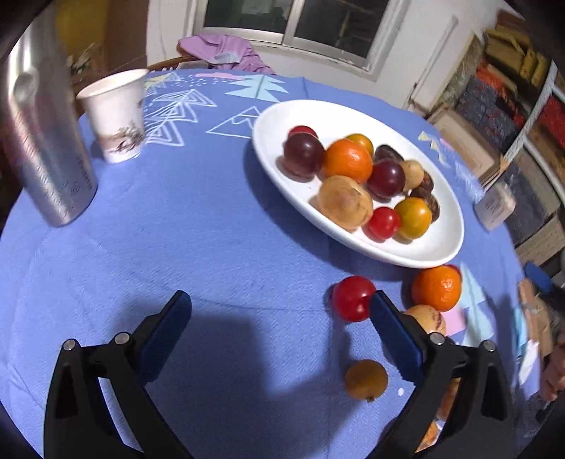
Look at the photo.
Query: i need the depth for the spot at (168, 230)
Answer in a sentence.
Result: Looking through the camera, the spot at (168, 230) is about 14.5 cm away.
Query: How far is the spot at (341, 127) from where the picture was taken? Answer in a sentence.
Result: The estimated depth of the spot at (341, 127) from the camera is 26.8 cm.
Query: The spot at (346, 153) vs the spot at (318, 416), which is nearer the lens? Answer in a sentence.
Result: Measured from the camera, the closer of the spot at (346, 153) and the spot at (318, 416) is the spot at (318, 416).
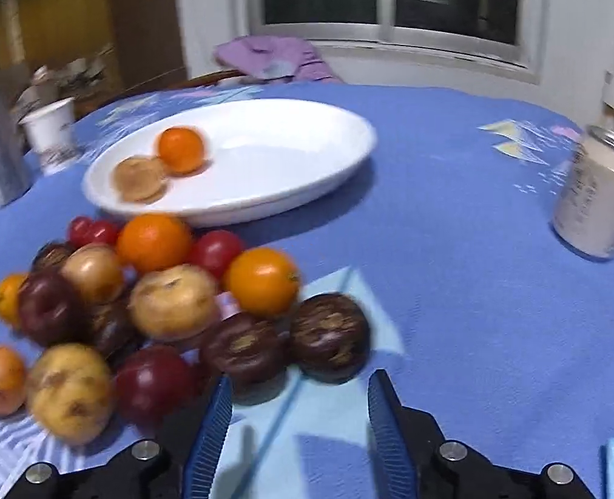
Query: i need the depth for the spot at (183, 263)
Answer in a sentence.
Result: Looking through the camera, the spot at (183, 263) is about 20.4 cm away.
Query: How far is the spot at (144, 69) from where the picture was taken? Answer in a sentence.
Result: The estimated depth of the spot at (144, 69) from the camera is 116.9 cm.
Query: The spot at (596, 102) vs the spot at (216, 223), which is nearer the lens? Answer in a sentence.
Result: Measured from the camera, the closer of the spot at (596, 102) and the spot at (216, 223) is the spot at (216, 223).
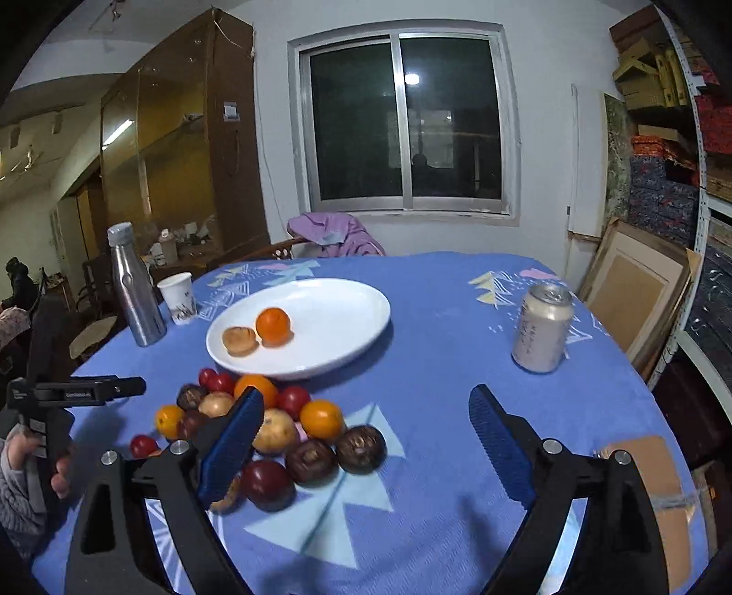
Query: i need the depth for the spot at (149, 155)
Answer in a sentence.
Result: Looking through the camera, the spot at (149, 155) is about 105.8 cm away.
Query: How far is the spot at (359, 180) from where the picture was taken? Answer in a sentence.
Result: The estimated depth of the spot at (359, 180) from the camera is 147.4 cm.
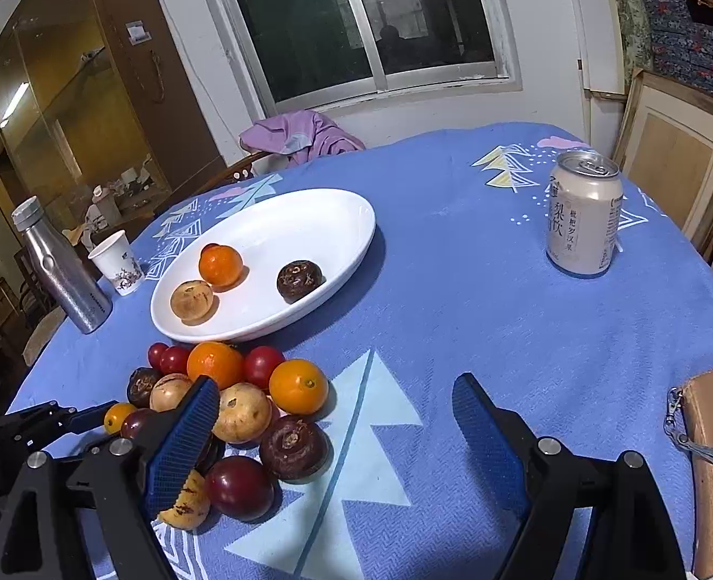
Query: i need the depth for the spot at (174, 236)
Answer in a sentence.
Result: Looking through the camera, the spot at (174, 236) is about 52.5 cm away.
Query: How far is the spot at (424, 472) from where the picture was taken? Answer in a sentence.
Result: The estimated depth of the spot at (424, 472) from the camera is 16.2 cm.
